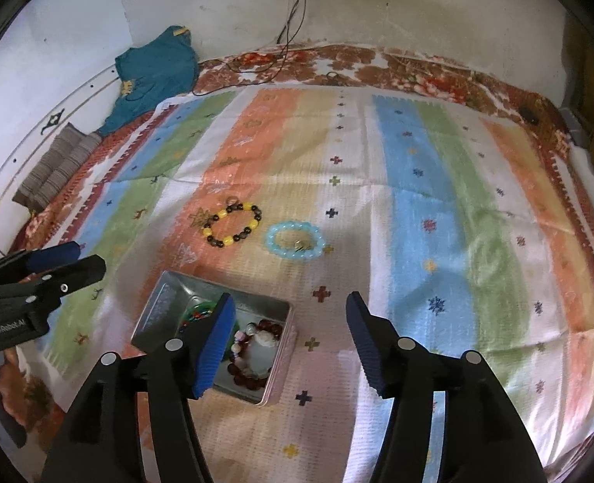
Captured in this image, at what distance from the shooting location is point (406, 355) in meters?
0.069

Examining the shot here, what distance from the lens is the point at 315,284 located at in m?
0.267

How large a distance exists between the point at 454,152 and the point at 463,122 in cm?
19.7

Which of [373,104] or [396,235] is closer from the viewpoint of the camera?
[396,235]

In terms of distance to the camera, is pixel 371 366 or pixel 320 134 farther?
pixel 320 134

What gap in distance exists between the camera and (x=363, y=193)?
32.6 cm

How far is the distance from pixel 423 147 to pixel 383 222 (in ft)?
0.748

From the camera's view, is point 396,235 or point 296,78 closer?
point 396,235

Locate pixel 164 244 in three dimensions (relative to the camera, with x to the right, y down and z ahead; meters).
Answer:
(-0.194, 0.005, 0.311)

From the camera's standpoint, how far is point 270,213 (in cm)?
33.0

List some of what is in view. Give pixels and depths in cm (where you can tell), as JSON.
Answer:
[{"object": "yellow-and-dark bead bracelet", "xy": [228, 241]}, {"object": "pale blue bead bracelet", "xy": [273, 241]}, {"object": "open metal tin", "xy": [166, 301], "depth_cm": 22.0}, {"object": "multicoloured bead bracelet", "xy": [202, 310]}, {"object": "dark red bead bracelet", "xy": [252, 379]}]

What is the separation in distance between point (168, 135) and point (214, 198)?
0.326 m

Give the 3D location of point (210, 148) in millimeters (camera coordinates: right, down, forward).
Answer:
(-176, -190, 438)

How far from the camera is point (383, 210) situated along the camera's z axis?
30.8cm

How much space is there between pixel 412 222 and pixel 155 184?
0.448 metres

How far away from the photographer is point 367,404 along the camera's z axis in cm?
17.4

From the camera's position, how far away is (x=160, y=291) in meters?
0.210

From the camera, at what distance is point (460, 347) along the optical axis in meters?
0.200
